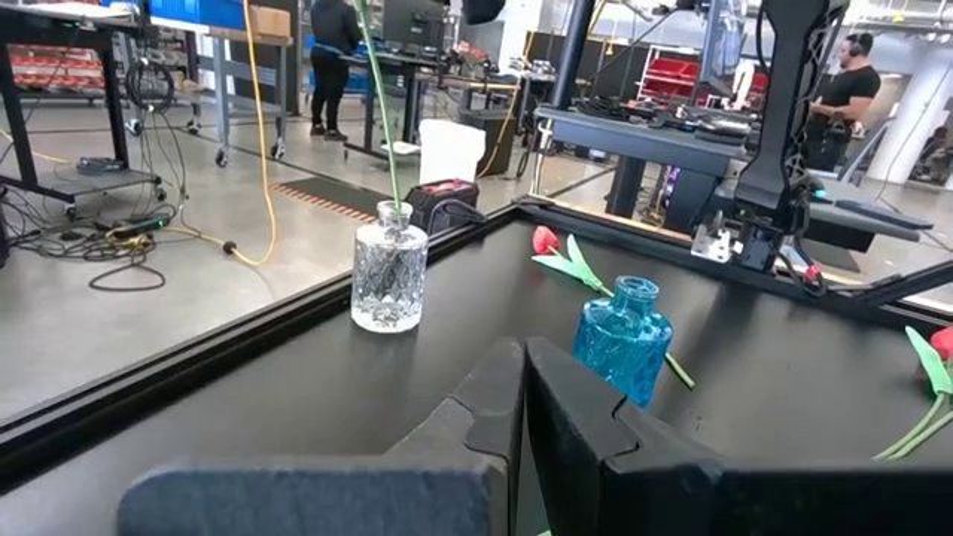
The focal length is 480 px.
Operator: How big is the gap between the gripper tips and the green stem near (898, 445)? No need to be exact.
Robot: approx 43 centimetres
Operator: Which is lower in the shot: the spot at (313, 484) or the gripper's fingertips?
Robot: the spot at (313, 484)
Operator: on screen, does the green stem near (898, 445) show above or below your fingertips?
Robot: below
